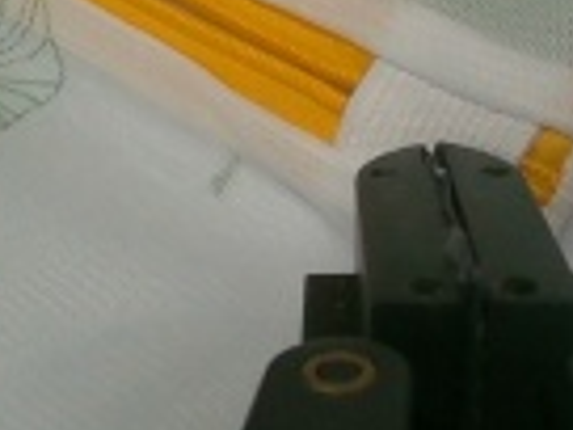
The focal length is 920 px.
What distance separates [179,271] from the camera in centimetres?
12.3

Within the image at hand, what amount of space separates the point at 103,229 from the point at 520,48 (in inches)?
2.45

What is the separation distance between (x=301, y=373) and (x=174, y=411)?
0.039 metres

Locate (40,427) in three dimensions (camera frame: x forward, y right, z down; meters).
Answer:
(0.126, -0.033, 0.028)

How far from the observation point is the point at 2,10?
15.1 cm

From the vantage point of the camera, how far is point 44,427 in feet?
0.412

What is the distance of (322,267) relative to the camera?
10.3 cm

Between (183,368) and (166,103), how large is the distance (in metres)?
0.042

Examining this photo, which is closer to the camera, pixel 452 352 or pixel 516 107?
pixel 452 352

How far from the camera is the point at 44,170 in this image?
0.452 feet

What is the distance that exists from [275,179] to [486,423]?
5.6cm

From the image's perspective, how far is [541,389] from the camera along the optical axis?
7.2cm

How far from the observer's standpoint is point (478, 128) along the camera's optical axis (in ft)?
0.360

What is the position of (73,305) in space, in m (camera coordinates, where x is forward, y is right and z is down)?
(0.128, -0.029, 0.012)

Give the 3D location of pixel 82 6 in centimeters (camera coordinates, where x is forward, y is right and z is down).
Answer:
(14.4, -3.1, -3.3)

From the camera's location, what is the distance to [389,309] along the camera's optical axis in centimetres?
7.4

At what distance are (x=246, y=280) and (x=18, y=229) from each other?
4.3 cm

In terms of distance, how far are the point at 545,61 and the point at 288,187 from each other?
3.7 centimetres

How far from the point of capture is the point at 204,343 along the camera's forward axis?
108 mm

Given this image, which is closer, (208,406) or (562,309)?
(562,309)
